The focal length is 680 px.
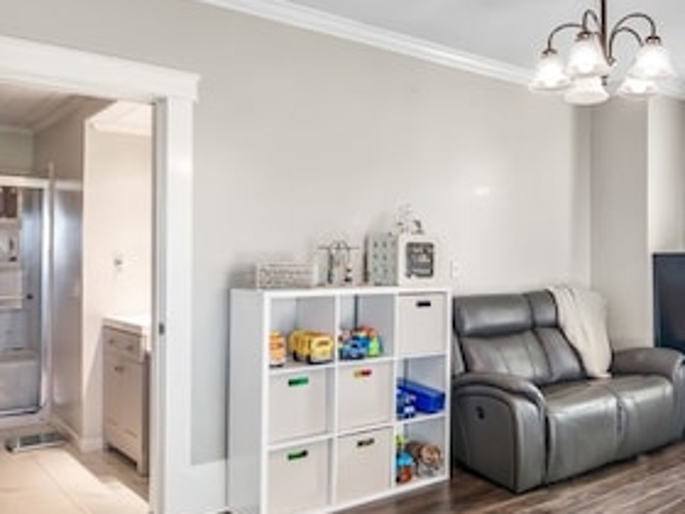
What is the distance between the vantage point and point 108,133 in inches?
207

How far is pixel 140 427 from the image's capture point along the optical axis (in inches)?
174

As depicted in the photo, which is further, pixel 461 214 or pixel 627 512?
pixel 461 214

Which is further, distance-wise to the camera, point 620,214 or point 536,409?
point 620,214

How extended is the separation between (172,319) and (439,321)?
4.59ft

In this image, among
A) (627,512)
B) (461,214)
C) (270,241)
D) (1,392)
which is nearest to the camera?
(627,512)

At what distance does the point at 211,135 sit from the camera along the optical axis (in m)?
3.70

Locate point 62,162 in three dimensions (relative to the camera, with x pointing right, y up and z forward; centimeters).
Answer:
(-206, 68, 593)

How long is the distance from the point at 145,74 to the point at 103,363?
232cm

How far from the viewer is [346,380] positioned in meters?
3.58

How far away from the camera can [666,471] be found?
3.73 meters

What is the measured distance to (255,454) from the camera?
3389mm

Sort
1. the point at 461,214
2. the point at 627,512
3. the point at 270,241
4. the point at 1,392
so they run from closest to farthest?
the point at 627,512 → the point at 270,241 → the point at 461,214 → the point at 1,392

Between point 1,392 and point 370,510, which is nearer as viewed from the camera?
point 370,510

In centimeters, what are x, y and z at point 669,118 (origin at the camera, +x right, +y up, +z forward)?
(252, 108, 500)

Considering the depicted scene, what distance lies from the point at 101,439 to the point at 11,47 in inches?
110

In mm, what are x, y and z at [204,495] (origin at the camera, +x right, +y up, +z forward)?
(-669, -1219, 3592)

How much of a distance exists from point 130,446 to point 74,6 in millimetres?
2541

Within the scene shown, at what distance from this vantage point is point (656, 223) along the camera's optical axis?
4.86 meters

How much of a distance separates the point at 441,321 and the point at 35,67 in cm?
223

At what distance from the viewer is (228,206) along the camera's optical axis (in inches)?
147

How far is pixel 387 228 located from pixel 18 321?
13.4 ft

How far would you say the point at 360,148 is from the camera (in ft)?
13.7
